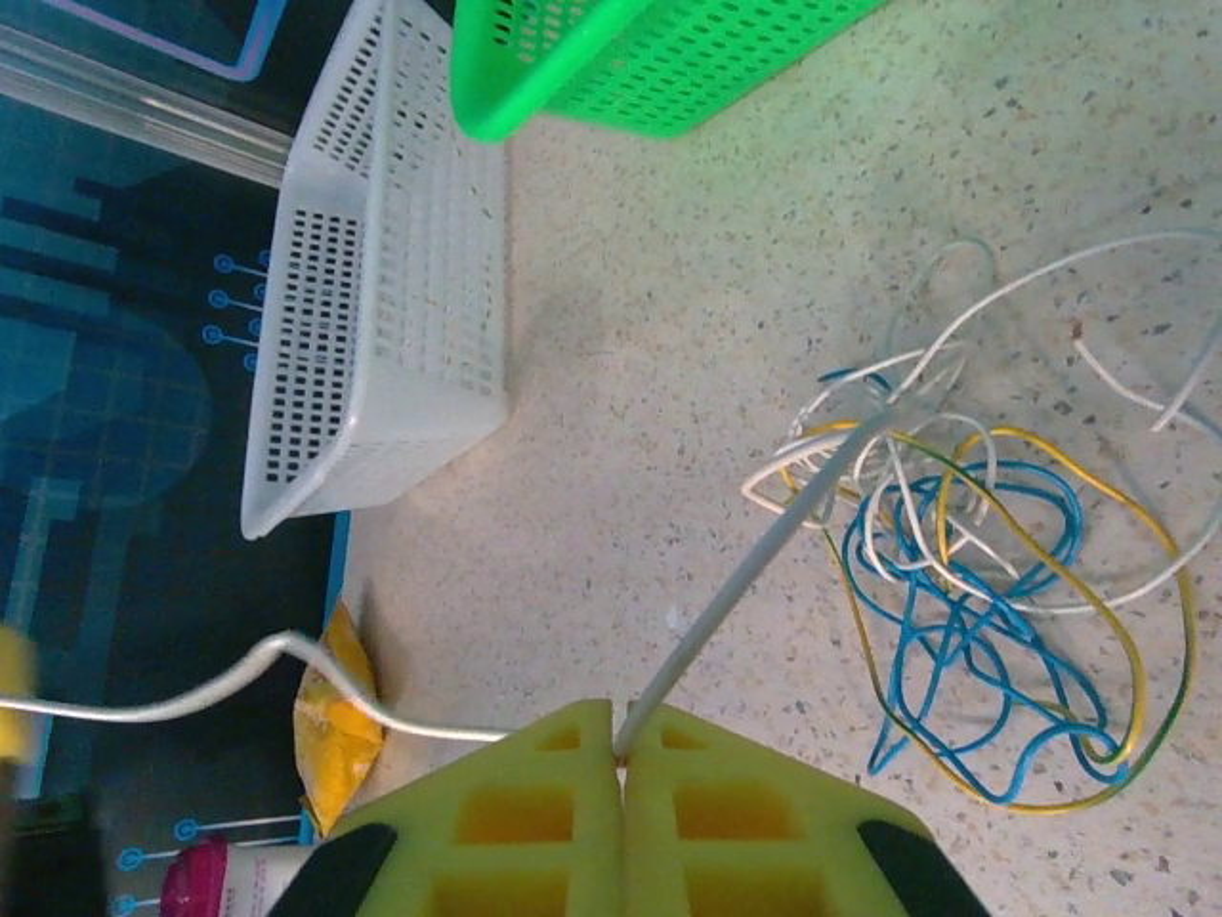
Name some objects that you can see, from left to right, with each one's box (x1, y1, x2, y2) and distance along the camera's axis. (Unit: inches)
white plastic basket: [241, 0, 506, 539]; 14.7 in
yellow packet: [294, 602, 384, 835]; 20.3 in
green plastic basket: [451, 0, 886, 141]; 11.2 in
blue cable: [840, 460, 1128, 804]; 8.1 in
white cable: [909, 411, 999, 525]; 8.2 in

